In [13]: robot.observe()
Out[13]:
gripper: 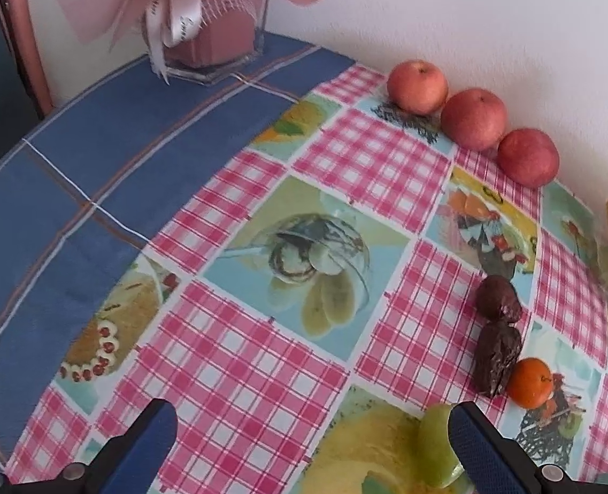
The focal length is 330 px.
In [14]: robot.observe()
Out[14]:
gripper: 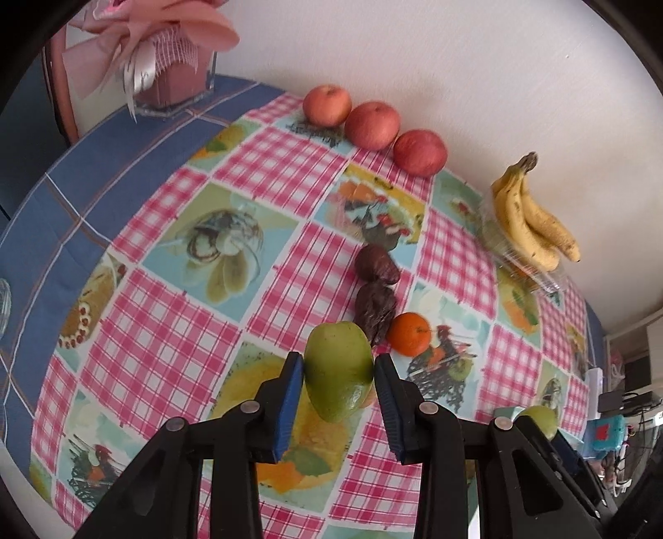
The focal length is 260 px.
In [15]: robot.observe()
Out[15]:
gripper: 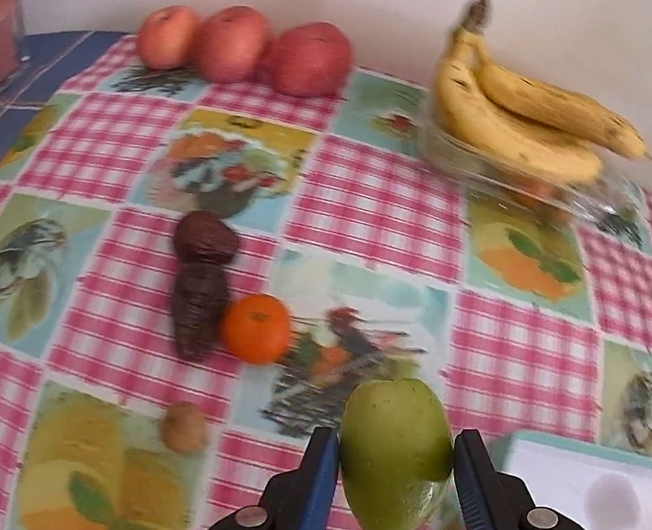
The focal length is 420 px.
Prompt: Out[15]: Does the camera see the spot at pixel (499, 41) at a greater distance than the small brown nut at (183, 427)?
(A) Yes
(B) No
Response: (A) Yes

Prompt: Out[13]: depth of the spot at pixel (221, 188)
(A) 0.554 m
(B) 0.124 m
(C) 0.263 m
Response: (C) 0.263 m

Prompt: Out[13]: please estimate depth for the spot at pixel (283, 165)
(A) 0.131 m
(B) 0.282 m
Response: (B) 0.282 m

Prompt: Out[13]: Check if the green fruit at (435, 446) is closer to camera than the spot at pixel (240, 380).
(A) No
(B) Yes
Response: (B) Yes

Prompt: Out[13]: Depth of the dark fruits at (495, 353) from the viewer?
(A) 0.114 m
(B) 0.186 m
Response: (B) 0.186 m

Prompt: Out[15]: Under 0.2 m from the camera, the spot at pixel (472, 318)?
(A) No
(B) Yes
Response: (A) No

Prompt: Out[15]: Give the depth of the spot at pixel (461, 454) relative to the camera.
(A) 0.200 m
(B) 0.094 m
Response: (B) 0.094 m

